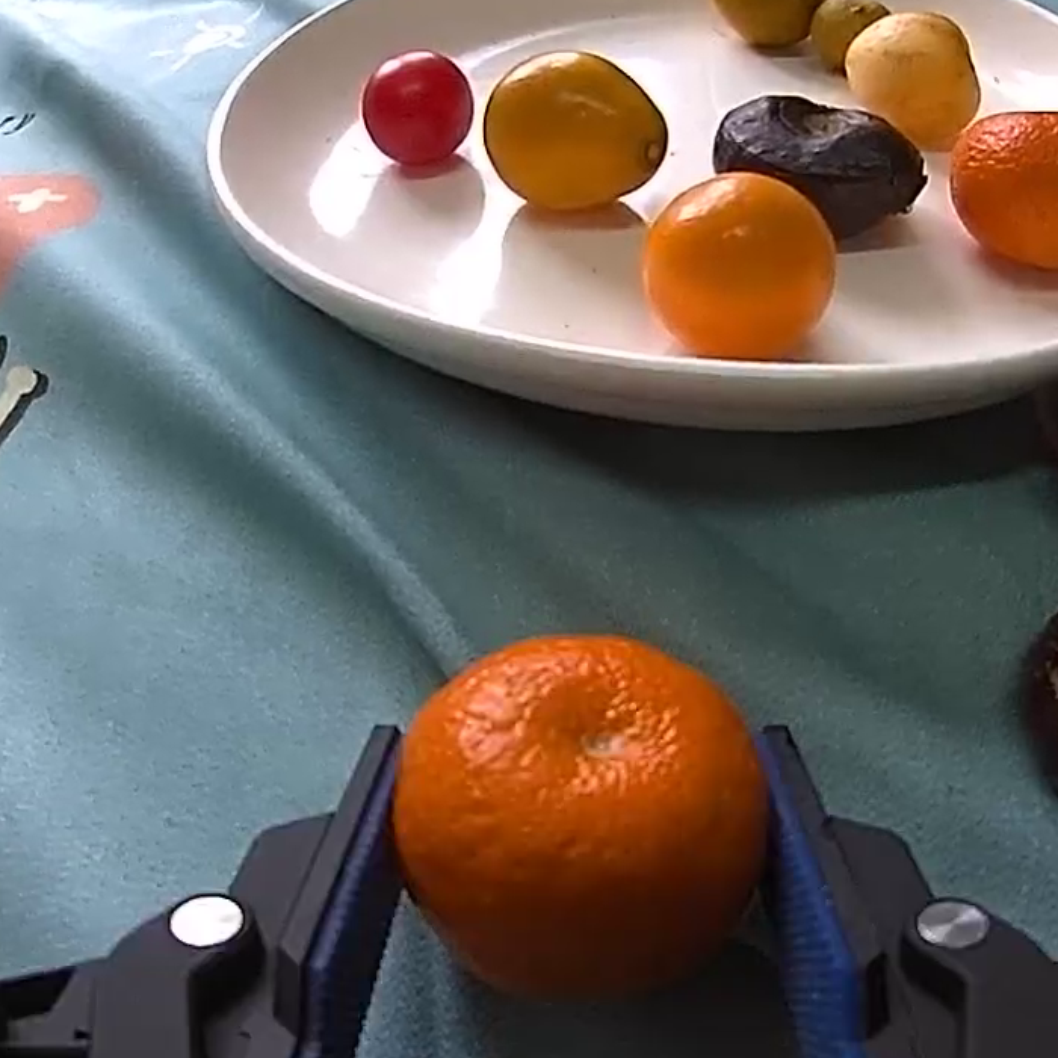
In standard image coordinates, where y grows downward, which of the small red tomato at (x=420, y=106) or the large orange mandarin at (x=579, y=809) has the larger y value? -> The large orange mandarin
Towing the large orange mandarin at (x=579, y=809) and the small red tomato at (x=420, y=106) away from the lens together, is the small red tomato at (x=420, y=106) the trailing one? -> No
If the small red tomato at (x=420, y=106) drifted to the right in the image, would it gain clearance from the large orange mandarin at (x=579, y=809)? -> No
After a left-right flip of the picture, where would the large orange mandarin at (x=579, y=809) sit relative to the small red tomato at (x=420, y=106): left or right? -> Left
